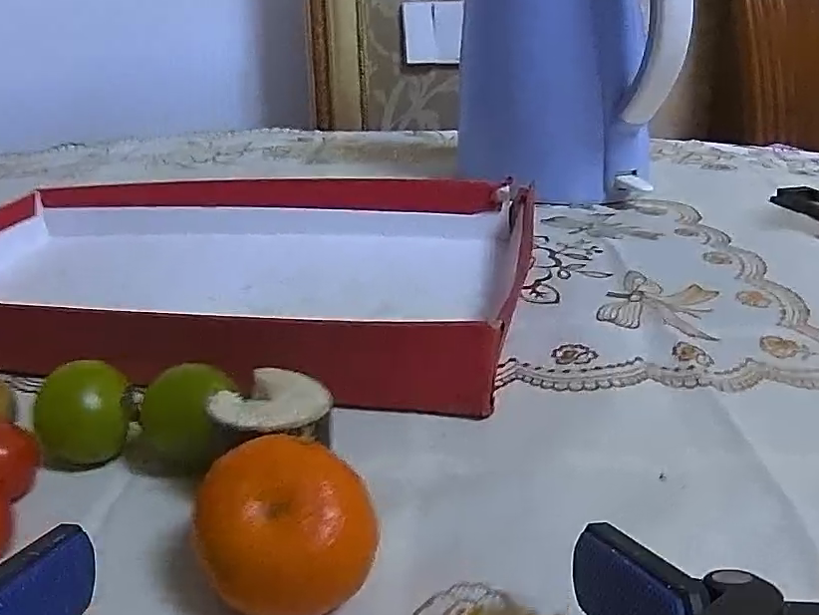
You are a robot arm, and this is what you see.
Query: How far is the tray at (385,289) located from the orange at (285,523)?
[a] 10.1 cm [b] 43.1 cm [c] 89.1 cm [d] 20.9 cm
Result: d
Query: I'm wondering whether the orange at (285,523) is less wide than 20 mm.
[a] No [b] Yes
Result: a
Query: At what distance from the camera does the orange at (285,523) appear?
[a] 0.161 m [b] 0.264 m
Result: a
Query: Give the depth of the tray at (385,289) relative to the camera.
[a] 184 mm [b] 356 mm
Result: b
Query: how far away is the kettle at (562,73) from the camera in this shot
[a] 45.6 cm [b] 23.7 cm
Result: a
